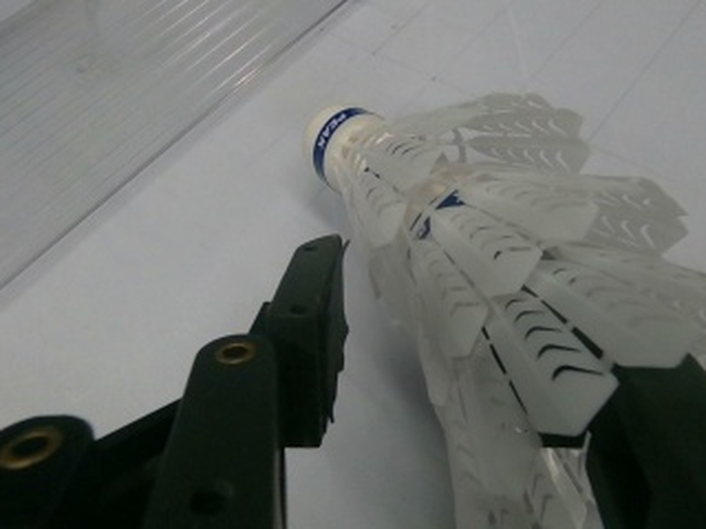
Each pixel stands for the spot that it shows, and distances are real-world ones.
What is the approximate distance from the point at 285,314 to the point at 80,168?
0.504 ft

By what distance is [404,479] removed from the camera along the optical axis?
4.49 inches

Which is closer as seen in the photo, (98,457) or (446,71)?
(98,457)

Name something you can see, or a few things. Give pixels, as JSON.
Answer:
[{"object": "feather skirt", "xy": [530, 274]}]

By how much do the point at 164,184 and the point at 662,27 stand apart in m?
0.191

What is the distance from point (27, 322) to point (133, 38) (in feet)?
0.462

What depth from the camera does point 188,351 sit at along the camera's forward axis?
143 mm

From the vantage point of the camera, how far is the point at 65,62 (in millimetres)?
228

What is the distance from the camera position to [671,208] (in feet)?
0.422

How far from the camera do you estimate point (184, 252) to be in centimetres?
16.1

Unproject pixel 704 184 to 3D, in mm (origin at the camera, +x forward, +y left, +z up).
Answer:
(135, -104, 24)

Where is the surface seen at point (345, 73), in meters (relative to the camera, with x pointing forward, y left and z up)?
(0.189, 0.003, 0.075)

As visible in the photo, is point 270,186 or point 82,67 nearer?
point 270,186

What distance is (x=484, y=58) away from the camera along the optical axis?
17.8 cm

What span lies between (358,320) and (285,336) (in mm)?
62

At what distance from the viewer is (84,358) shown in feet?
0.488

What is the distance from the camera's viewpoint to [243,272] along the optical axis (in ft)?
0.501

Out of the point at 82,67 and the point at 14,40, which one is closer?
the point at 82,67
